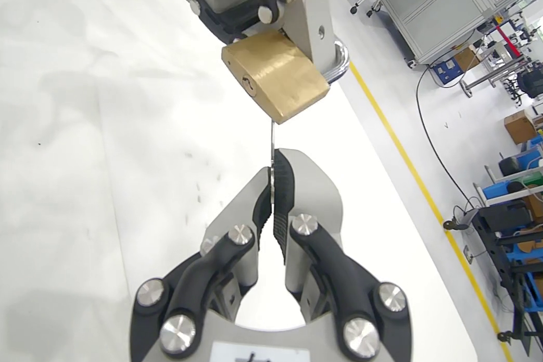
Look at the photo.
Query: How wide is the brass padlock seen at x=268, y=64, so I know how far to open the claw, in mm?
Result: 33mm
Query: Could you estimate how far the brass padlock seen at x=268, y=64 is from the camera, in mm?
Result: 115mm
